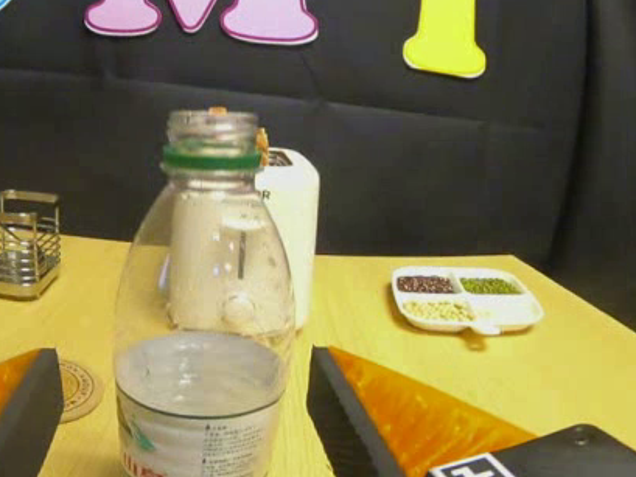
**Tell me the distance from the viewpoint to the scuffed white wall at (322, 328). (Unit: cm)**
Not found

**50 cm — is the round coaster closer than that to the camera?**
Yes

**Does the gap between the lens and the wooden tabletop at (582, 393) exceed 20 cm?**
Yes

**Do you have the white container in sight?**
Yes

